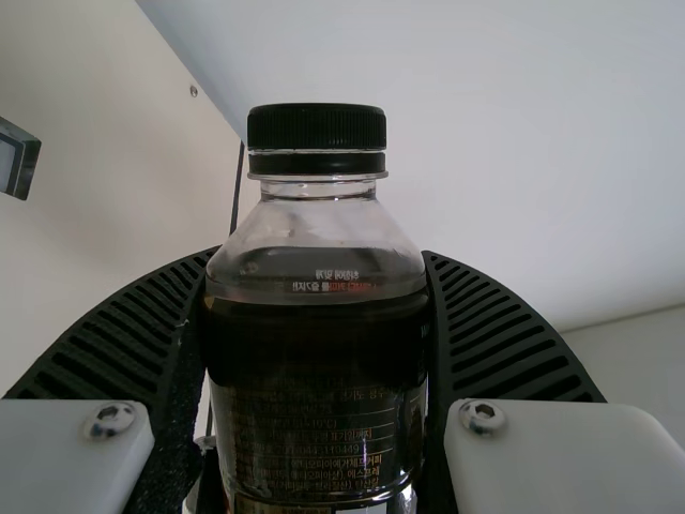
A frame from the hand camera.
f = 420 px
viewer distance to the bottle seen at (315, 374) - 9.3 cm
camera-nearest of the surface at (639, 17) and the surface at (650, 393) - the surface at (639, 17)
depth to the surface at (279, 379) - 9.3 cm
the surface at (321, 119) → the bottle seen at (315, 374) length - 5.9 cm
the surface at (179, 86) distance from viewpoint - 55.2 cm
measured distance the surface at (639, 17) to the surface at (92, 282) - 66.8 cm
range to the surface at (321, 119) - 9.9 cm
